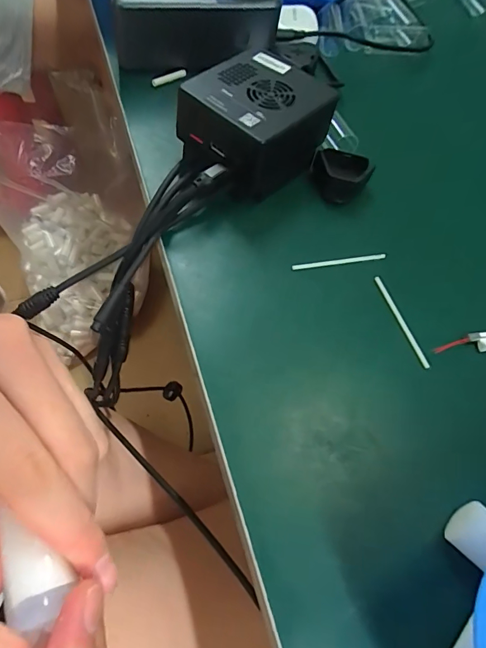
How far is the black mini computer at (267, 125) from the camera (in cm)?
27.2
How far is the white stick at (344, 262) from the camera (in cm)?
25.0
